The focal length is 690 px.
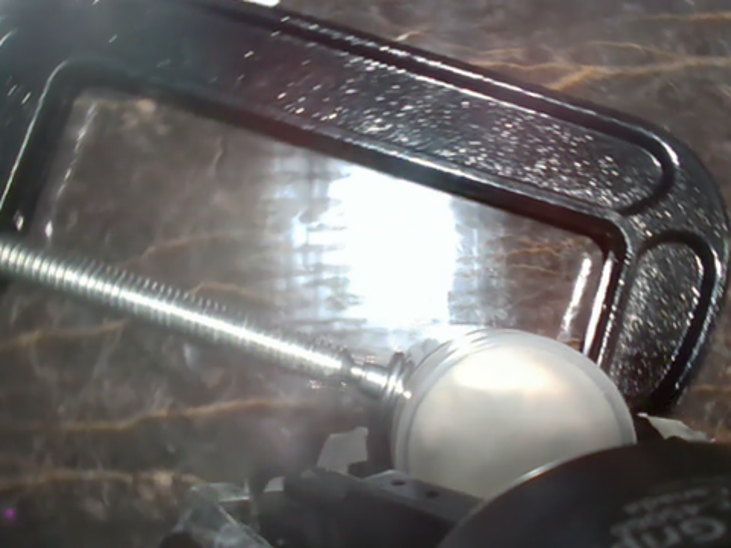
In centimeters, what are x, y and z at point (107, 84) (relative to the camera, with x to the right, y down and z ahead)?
(-10.1, -7.4, 27.3)

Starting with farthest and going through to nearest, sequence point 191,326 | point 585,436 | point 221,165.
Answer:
1. point 221,165
2. point 191,326
3. point 585,436

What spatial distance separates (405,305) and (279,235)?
2.22 inches

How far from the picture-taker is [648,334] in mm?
250

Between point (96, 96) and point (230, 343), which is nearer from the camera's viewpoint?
point (230, 343)

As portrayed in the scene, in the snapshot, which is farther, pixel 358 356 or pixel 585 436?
pixel 358 356

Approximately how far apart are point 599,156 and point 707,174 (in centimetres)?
4.0

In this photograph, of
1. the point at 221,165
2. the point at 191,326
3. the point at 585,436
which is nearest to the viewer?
the point at 585,436

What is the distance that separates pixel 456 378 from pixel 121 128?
17.3 centimetres

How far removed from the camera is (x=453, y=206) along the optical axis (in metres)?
0.270

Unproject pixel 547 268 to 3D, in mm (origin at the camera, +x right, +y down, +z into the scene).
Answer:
(71, -2, 268)

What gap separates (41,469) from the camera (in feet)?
0.865

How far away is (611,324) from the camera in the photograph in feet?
0.823

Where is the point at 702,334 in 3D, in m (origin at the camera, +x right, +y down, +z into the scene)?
(0.122, 0.022, 0.249)

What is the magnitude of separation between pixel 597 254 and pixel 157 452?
186mm

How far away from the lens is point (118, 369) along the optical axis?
26.6 centimetres

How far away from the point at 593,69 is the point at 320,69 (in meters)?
0.108

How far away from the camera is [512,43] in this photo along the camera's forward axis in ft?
0.904

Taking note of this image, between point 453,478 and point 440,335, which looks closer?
point 453,478

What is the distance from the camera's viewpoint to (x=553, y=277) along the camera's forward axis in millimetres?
268

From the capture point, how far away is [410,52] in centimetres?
26.4

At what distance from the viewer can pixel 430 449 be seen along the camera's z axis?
18.2 cm

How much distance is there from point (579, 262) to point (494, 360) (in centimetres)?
10.2
